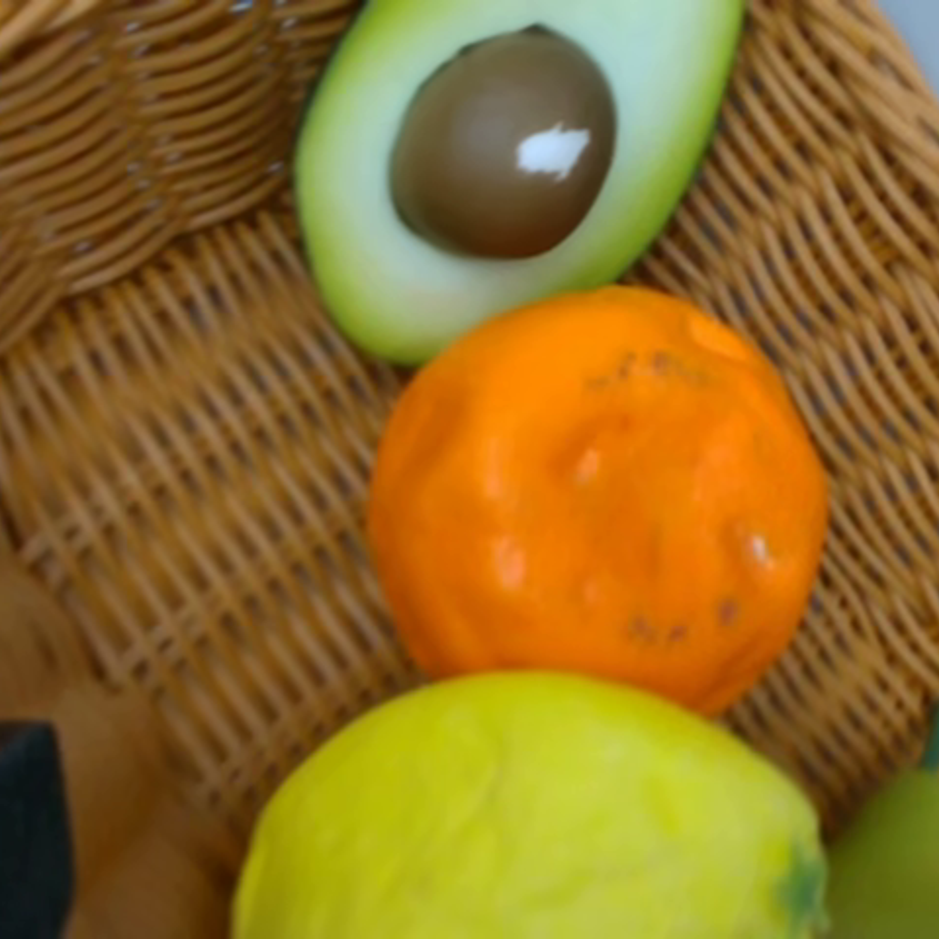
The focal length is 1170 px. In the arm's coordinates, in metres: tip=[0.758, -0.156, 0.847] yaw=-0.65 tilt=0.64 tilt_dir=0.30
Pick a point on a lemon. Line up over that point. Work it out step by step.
Lemon: pixel (533, 812)
Going straight down, the gripper lands at: (391, 734)
Offset right in the image ≈ 0.012 m
Offset up in the image ≈ -0.009 m
Image right, in the arm's axes = (cos(yaw), sin(yaw)) = (cos(-0.65), sin(-0.65)) = (0.796, -0.605)
Image up, in the arm's axes = (-sin(yaw), cos(yaw)) = (0.605, 0.796)
Move = offset right × image right + offset up × image up = 0.012 × (0.796, -0.605) + (-0.009) × (0.605, 0.796) = (0.004, -0.014) m
Target = tip + move = (0.758, -0.156) + (0.004, -0.014) = (0.762, -0.170) m
Distance to move = √(0.004² + (-0.014)²) = 0.015 m
Lined up before moving (within 0.02 m)? 0.015 < 0.02, so yes
